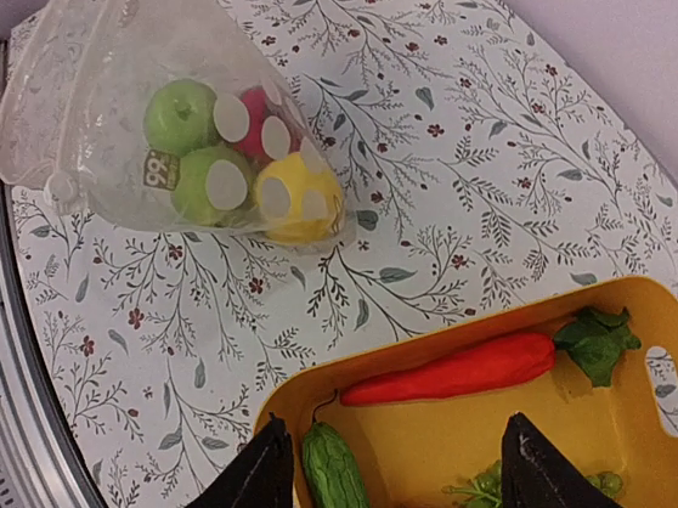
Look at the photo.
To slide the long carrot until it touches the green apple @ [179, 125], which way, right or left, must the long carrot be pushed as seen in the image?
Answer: left
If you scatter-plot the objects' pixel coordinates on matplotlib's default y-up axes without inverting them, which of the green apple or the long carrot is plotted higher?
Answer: the long carrot
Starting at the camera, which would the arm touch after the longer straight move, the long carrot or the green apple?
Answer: the long carrot
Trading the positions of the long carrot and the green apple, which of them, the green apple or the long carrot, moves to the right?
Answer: the green apple
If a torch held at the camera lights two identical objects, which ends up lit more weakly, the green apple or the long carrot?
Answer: the long carrot
